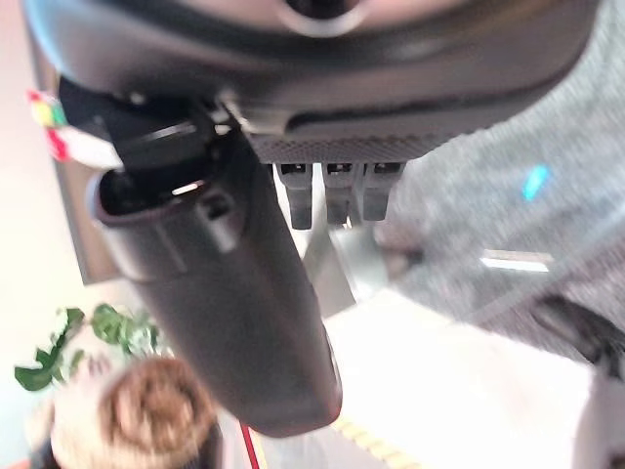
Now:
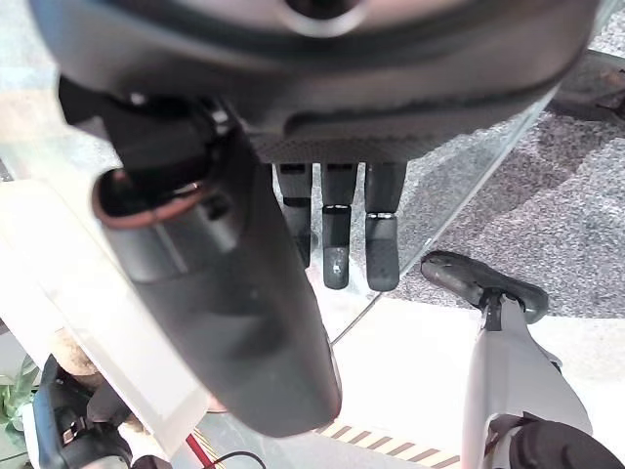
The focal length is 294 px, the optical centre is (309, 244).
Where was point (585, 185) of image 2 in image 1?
out of view
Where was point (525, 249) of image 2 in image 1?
out of view
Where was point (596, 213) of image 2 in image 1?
out of view
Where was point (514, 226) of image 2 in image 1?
out of view
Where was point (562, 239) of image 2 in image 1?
out of view
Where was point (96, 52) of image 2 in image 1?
on the gripper
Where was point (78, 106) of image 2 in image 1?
on the gripper
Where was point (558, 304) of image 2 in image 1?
out of view
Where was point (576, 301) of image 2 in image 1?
out of view
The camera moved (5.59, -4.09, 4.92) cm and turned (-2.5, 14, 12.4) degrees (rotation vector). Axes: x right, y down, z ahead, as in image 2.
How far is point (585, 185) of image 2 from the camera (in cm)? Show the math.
Same point in image 1: out of view, so can't triangulate
Depth ≈ 44.9 cm
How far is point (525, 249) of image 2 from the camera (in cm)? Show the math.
Same point in image 1: out of view, so can't triangulate
Depth ≈ 52.1 cm
